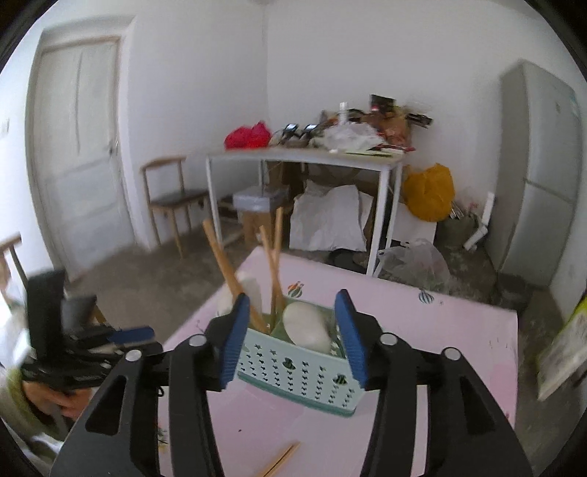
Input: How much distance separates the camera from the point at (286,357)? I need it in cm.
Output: 20.7 cm.
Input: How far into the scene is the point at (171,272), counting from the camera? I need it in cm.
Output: 134.6 cm.
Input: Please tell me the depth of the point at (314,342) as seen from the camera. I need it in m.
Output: 0.199 m.
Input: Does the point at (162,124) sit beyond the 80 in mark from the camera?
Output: Nope.
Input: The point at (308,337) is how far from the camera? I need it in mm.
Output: 200 mm.
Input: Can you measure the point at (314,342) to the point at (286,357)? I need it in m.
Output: 0.035 m.
